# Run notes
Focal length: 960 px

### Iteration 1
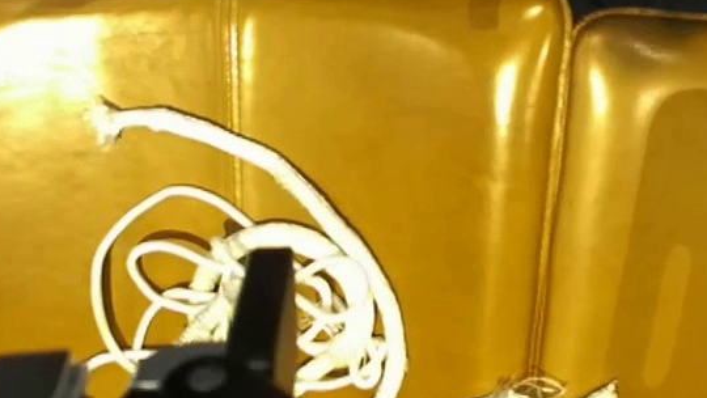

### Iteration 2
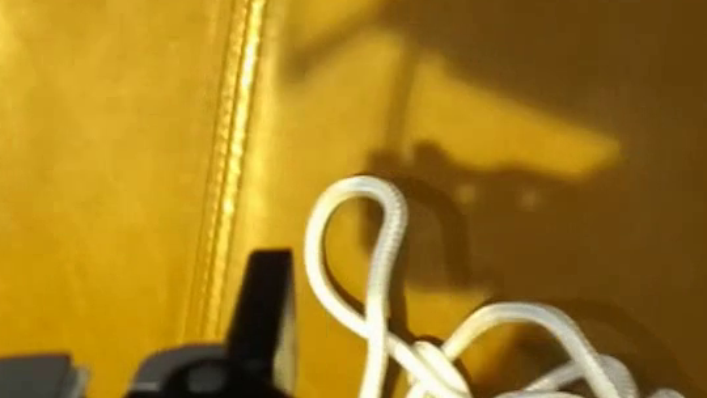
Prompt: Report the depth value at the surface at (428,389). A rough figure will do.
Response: Approx. 314 mm.

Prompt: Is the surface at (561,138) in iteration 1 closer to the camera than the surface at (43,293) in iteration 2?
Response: No.

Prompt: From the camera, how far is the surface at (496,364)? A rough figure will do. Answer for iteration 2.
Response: Approx. 315 mm.

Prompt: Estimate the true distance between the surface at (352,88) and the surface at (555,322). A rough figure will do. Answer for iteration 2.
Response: Approx. 102 mm.

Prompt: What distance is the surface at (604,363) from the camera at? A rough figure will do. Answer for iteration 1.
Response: Approx. 650 mm.

